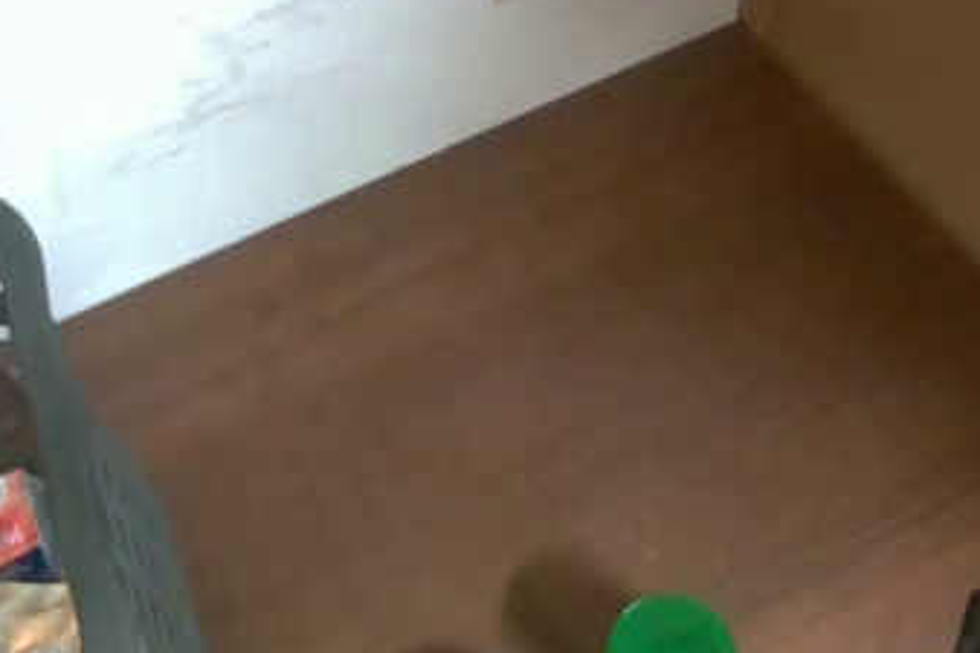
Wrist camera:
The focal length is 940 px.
Along the gripper frame's vertical axis, how far is the green-and-red labelled jar located at <668, 642> from where the gripper points? Use mm. A rough figure will do. -> Looks like 290 mm down.
Operator check: the green-and-red labelled jar located at <668, 642> left or right of TCP? -> right
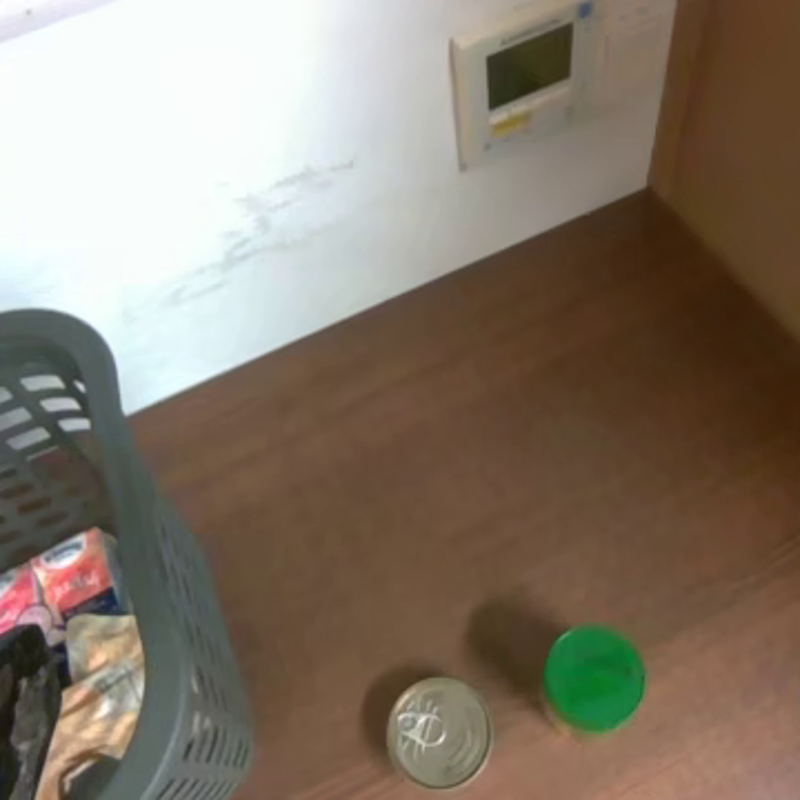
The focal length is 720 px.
Along the gripper frame's vertical axis, how far is the green-lidded jar from where the gripper points? Use mm. A rough figure will do. -> Looks like 299 mm down.
Operator check: the green-lidded jar left or right of TCP? -> right
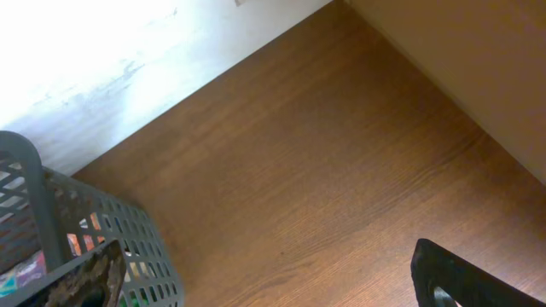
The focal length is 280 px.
Operator check: the basket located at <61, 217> left or right of TCP? -> left
